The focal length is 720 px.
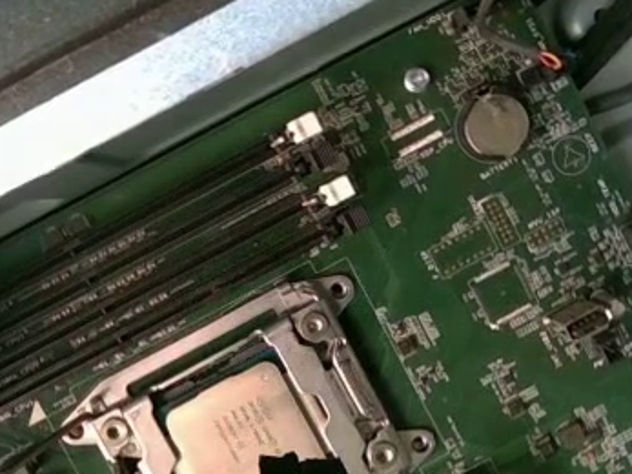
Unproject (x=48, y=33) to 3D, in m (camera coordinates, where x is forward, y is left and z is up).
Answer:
(0.071, 0.028, 0.021)

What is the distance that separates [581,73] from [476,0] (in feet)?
0.15

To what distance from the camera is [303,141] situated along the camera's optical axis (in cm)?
21.1

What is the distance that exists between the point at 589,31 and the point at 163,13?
0.20 meters

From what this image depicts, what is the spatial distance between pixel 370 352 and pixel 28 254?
0.366 ft

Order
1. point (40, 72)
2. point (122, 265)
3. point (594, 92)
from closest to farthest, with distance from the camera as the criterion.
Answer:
point (40, 72) → point (122, 265) → point (594, 92)

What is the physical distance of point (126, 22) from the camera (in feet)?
0.24

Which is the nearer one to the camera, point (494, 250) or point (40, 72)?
point (40, 72)

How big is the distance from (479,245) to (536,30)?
0.07 meters

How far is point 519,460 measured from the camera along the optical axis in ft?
0.78

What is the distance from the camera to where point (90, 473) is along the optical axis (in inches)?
8.86

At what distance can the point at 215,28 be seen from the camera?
74 mm

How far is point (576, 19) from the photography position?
0.24 metres

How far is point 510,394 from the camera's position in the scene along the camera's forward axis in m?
0.24

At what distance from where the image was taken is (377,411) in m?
0.23

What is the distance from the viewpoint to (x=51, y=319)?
21.9 cm

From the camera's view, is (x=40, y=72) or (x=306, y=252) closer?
(x=40, y=72)

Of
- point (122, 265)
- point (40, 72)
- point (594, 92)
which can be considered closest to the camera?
point (40, 72)

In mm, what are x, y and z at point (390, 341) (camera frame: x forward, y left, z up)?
(232, -23, -33)

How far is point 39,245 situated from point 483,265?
139 mm

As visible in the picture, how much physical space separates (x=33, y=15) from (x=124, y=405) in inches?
6.65

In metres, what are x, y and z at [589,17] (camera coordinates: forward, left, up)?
(0.244, -0.091, 0.073)

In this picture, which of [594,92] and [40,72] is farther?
[594,92]
